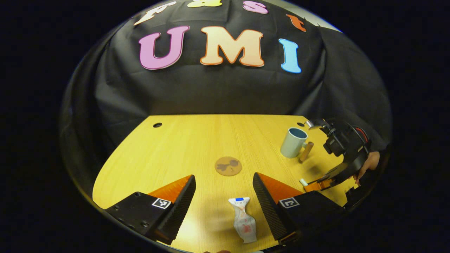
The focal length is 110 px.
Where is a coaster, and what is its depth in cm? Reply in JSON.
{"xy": [229, 166], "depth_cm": 31.7}
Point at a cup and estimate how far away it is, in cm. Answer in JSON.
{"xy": [296, 137], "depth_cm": 30.1}
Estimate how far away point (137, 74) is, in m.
0.418
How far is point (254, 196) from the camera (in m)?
0.225
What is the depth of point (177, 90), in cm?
53.8
